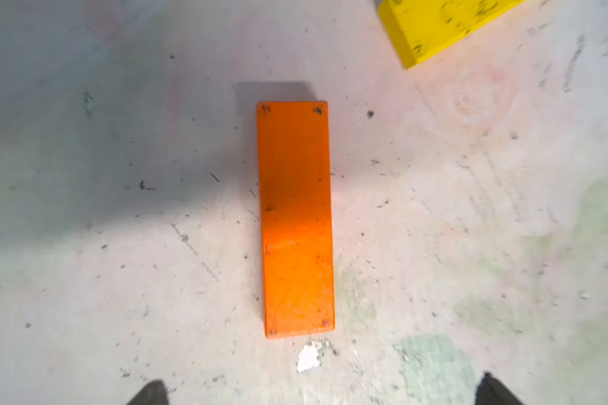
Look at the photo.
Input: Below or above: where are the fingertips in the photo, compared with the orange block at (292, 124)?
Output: below
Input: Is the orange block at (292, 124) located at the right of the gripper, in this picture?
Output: no
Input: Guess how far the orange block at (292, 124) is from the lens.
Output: ~5.9 in
